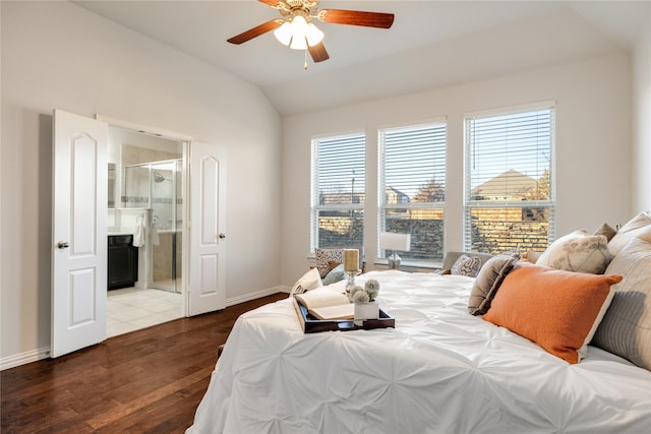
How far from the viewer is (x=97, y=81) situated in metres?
3.39

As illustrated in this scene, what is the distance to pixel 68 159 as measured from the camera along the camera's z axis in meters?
3.02

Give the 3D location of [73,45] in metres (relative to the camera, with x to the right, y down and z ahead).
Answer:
(-2.38, -1.62, 3.20)

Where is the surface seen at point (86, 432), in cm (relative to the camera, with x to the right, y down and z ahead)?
(-137, 123, 194)

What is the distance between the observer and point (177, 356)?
304cm

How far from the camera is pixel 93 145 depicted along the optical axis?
322cm

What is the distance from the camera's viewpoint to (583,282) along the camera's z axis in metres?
1.29

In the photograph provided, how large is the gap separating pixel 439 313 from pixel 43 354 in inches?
132

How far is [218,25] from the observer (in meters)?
3.58

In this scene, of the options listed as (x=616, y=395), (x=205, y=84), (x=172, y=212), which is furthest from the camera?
(x=172, y=212)

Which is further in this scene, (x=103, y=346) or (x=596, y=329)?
(x=103, y=346)

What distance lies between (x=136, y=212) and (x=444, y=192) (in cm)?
506

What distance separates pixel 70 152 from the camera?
3035 millimetres

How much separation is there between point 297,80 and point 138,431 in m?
4.40

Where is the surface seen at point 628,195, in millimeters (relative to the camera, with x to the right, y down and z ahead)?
(2971, -210, 3326)

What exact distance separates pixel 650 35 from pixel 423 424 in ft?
11.0

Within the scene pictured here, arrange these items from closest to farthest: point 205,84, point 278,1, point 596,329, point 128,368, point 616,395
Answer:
1. point 616,395
2. point 596,329
3. point 278,1
4. point 128,368
5. point 205,84

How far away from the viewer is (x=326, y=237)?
17.6 feet

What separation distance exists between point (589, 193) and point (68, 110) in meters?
5.20

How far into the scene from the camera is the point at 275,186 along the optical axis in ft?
18.3

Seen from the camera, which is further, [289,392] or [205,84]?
[205,84]

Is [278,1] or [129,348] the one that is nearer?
[278,1]

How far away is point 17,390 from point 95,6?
11.0 ft
